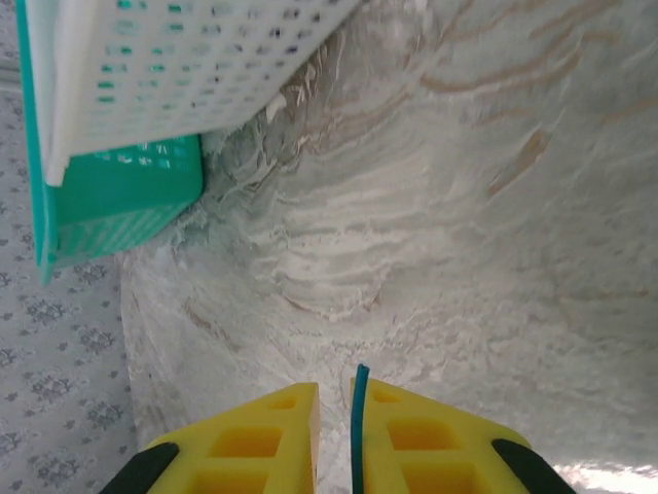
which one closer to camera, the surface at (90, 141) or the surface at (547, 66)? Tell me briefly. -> The surface at (547, 66), it seems.
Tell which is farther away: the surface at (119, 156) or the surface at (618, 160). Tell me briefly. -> Looks like the surface at (119, 156).
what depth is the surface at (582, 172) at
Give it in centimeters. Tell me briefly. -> Roughly 10.4 cm.
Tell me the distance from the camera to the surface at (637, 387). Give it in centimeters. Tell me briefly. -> About 9.7 cm.
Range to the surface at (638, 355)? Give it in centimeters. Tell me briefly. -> Roughly 9.7 cm from the viewpoint.
